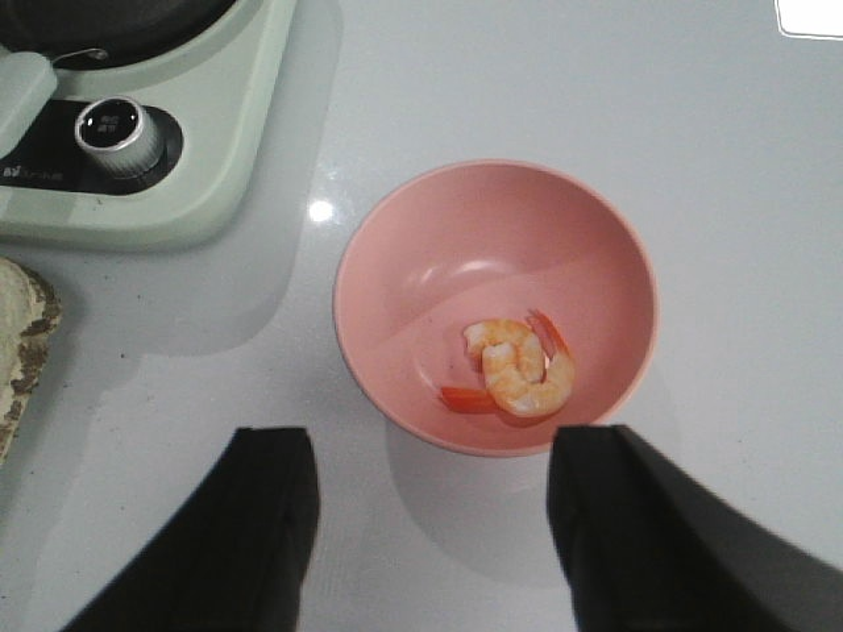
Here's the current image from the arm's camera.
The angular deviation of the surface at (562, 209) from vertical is 30°.
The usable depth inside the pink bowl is 1.9 inches.
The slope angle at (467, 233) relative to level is 61°.
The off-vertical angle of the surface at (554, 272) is 47°.
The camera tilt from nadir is 22°.
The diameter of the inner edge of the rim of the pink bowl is 5.0 inches.
